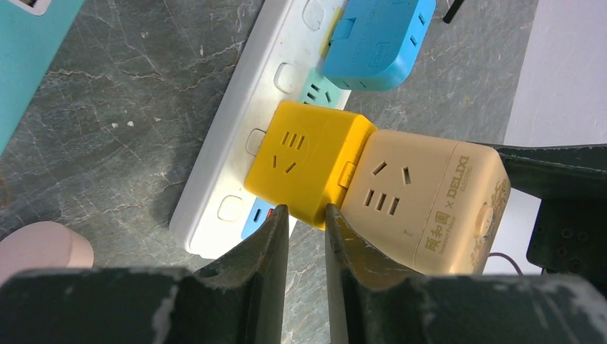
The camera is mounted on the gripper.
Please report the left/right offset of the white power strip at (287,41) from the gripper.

left by 0.010 meters

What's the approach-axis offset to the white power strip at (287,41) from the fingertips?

0.091 meters

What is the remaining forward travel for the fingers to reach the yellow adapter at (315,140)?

0.034 meters

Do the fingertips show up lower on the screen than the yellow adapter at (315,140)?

yes

